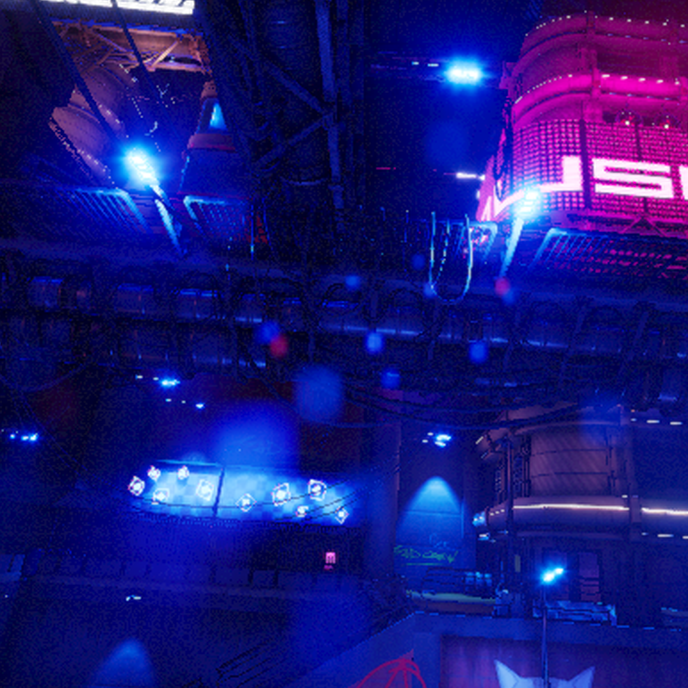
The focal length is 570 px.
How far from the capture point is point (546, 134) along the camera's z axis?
93.3ft

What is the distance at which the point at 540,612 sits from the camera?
16508 millimetres

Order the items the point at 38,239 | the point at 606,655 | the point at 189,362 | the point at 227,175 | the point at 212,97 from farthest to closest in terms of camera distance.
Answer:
the point at 212,97
the point at 227,175
the point at 606,655
the point at 189,362
the point at 38,239

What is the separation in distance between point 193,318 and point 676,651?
1686cm

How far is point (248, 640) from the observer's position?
22937mm

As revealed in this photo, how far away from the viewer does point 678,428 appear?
23.8 m

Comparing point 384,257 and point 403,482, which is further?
point 403,482

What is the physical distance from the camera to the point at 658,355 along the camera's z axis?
13.7m

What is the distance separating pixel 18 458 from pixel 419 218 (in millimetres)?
19072

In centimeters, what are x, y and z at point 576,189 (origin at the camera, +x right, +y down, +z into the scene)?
(1165, -771, 2690)

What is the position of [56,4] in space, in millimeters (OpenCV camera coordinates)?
(-20386, -24483, 42137)

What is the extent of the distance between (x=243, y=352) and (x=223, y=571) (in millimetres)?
12620

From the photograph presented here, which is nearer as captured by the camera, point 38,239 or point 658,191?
point 38,239

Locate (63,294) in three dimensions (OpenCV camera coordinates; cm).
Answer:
(-675, -125, 1475)

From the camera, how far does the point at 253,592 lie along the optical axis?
23464mm

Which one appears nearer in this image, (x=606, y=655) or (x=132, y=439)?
(x=606, y=655)

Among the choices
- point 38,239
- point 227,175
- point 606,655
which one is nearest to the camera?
point 38,239

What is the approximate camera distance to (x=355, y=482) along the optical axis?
31.0 m

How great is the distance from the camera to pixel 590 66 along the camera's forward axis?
31.6 m

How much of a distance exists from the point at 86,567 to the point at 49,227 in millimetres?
15559

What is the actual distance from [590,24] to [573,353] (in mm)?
27770

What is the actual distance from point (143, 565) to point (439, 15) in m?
22.4

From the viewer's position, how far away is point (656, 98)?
98.1 feet
